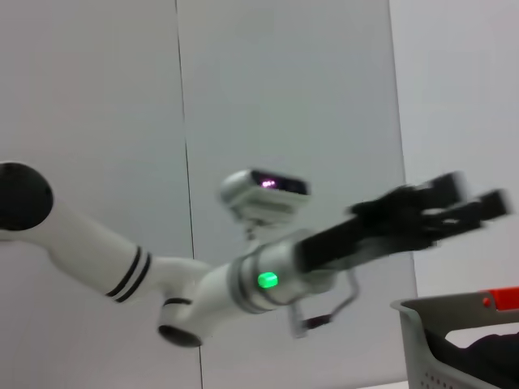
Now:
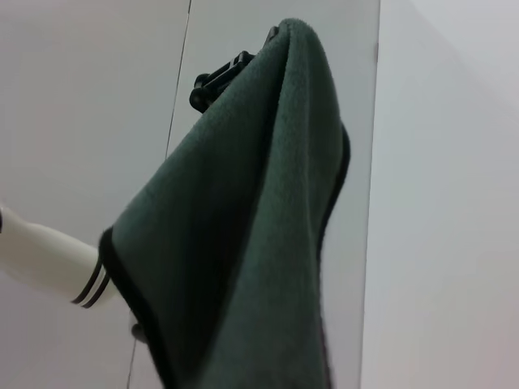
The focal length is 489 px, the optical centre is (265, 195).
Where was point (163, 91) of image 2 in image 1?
[163, 28]
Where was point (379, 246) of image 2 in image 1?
[414, 139]
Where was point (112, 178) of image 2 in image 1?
[135, 128]
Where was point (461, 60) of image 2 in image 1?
out of view
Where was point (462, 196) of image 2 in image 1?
[492, 70]
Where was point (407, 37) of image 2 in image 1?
out of view
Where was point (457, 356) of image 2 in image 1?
[507, 232]
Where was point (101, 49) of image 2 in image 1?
out of view
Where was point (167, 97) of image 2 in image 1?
[168, 33]
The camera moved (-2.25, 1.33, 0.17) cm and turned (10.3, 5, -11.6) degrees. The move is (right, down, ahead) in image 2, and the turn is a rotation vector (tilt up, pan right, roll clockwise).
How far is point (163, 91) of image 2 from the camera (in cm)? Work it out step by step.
In image 1: (163, 28)
Lens distortion: small
Corrected for the turn = (163, 28) rotated by (-10.3, -5, 11.6) degrees = (150, 98)
Shift in x = 150 - 163 = -13 px
Pixels from centre = 150 - 265 = -115 px
Depth = (focal length * move right - pixels from centre * move ahead) / shift = (489 * (-2.25) - (-115) * 0.17) / (-13) = (-1100.25 - (-19.55)) / (-13) = -1080.7 / (-13) = 83.1 cm
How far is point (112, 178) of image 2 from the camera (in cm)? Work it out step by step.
In image 1: (135, 128)
Lens distortion: small
Corrected for the turn = (135, 128) rotated by (-10.3, -5, 11.6) degrees = (98, 186)
Shift in x = 98 - 112 = -14 px
Pixels from centre = 98 - 265 = -167 px
Depth = (focal length * move right - pixels from centre * move ahead) / shift = (489 * (-2.25) - (-167) * 0.17) / (-14) = (-1100.25 - (-28.39)) / (-14) = -1071.86 / (-14) = 76.6 cm
